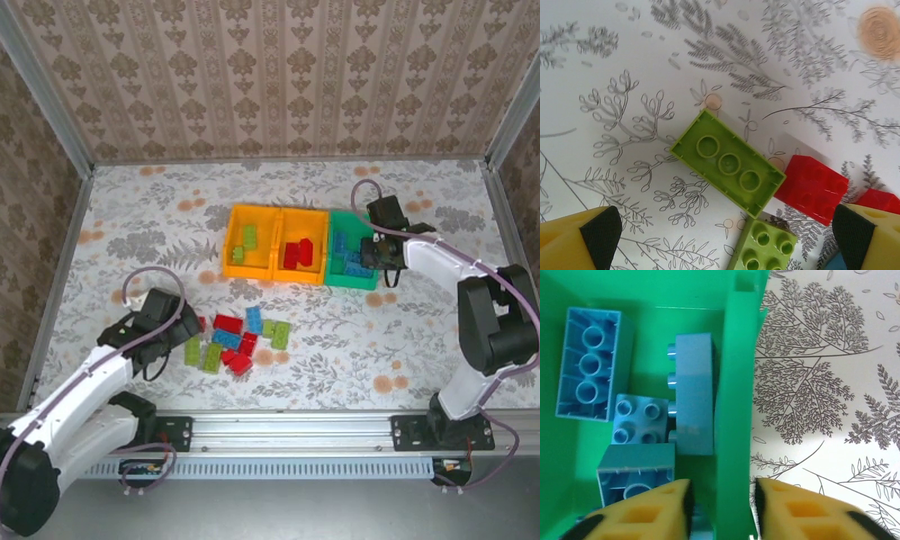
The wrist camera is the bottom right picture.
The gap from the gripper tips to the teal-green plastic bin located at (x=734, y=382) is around 5.0 cm.
